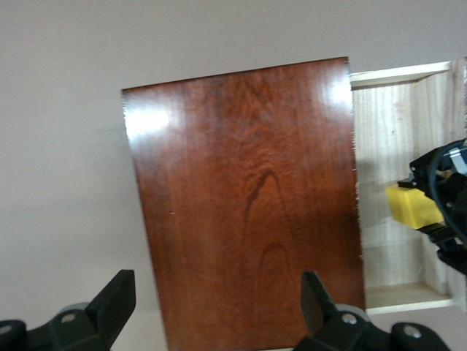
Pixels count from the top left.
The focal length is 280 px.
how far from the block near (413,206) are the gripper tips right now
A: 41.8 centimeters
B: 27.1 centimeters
B: 27.1 centimeters
